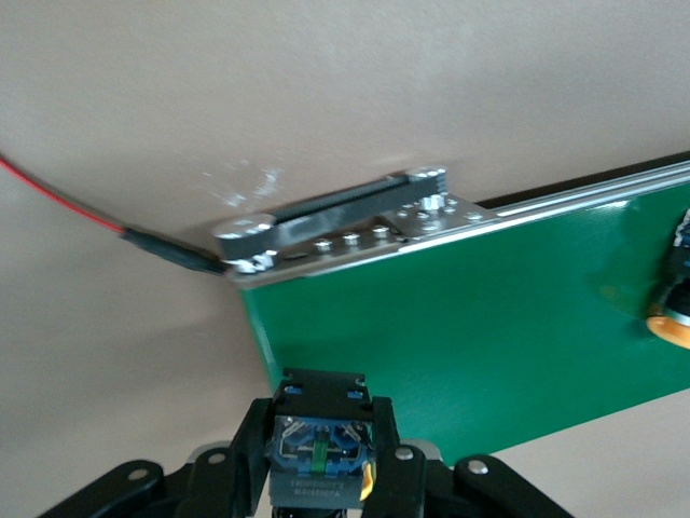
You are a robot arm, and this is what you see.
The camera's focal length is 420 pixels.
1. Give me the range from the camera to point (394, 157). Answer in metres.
0.255m
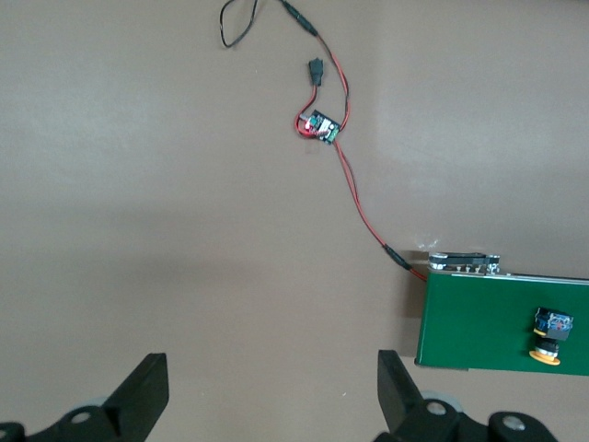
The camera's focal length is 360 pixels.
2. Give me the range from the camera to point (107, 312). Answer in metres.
0.604m
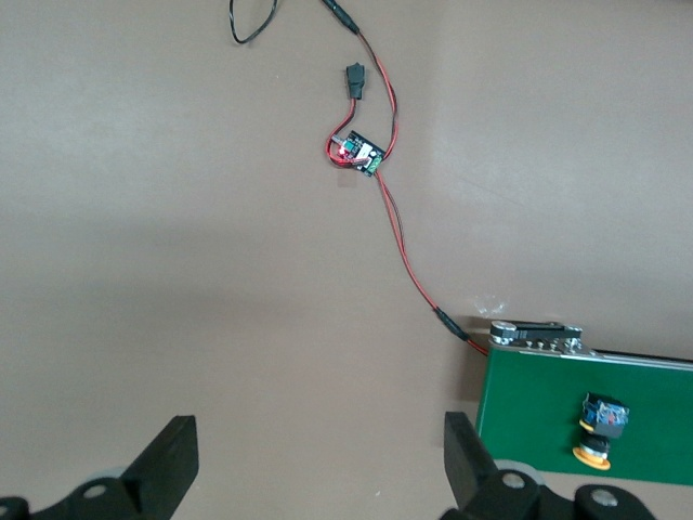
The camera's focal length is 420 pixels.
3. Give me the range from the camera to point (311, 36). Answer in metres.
0.486m
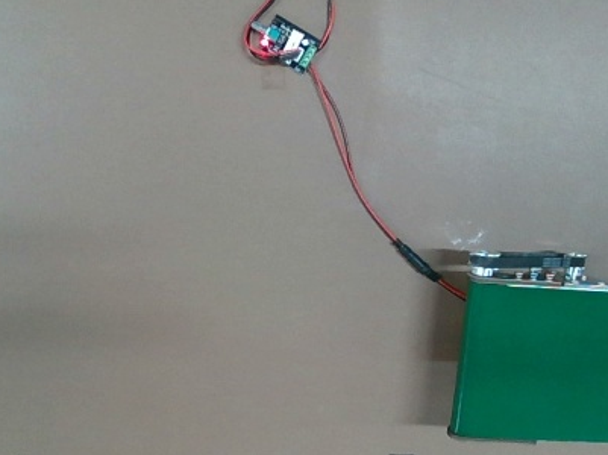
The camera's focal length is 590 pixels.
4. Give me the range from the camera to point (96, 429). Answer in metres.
0.592m
